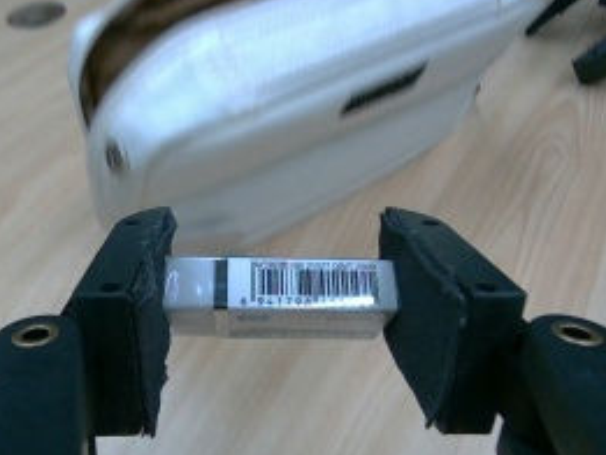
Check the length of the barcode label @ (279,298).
1.0in

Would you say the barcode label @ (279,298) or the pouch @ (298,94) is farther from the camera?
The pouch

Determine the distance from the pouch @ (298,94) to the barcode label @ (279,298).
3.8in

